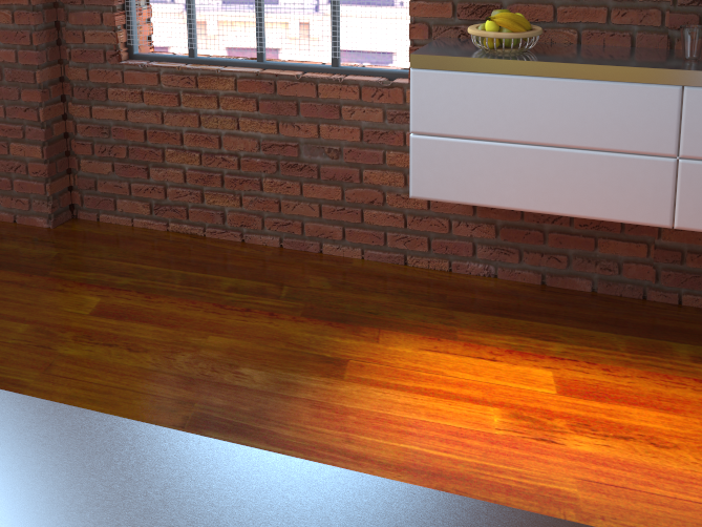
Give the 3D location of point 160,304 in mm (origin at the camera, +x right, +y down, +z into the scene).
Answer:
(-649, 136, 3215)

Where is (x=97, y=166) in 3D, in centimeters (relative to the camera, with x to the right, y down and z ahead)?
(-106, -40, 385)

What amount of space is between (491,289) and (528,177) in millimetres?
579

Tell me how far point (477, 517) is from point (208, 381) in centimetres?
205

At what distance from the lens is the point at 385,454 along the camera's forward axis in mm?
2433

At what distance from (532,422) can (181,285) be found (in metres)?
1.40

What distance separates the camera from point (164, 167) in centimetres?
375

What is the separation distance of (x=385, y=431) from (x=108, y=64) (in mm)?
1988

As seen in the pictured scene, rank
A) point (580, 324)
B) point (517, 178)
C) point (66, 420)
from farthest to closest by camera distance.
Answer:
1. point (580, 324)
2. point (517, 178)
3. point (66, 420)

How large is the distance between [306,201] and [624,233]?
1.18 m

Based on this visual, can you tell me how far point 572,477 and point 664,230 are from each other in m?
1.10

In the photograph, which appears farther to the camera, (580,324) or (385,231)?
(385,231)

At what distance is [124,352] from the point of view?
2.92 m

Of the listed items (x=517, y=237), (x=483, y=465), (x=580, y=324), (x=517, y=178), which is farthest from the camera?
(x=517, y=237)

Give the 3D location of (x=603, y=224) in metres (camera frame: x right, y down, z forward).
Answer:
(0.86, -0.13, 3.16)

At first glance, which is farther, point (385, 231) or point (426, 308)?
point (385, 231)

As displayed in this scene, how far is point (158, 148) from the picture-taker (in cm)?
372

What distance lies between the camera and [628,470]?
92.9 inches

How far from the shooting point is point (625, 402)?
263 centimetres

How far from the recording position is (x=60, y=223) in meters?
3.93

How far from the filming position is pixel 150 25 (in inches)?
149

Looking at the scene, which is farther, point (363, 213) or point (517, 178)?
point (363, 213)

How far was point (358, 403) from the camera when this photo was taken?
2643 millimetres
